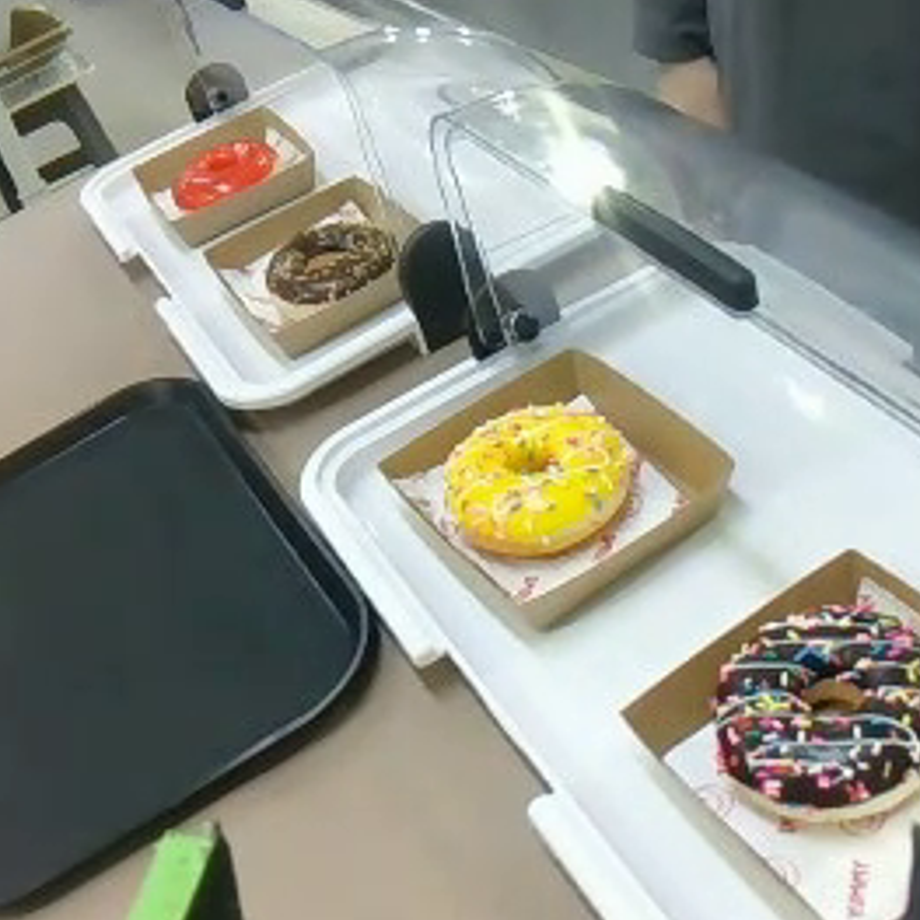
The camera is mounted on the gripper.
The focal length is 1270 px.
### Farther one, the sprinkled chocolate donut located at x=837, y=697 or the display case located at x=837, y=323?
the sprinkled chocolate donut

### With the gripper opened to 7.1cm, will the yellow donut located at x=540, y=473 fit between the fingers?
no

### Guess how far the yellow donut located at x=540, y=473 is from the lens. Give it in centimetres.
roughly 60.5cm

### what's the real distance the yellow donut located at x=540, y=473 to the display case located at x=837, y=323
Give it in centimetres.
roughly 23.9cm

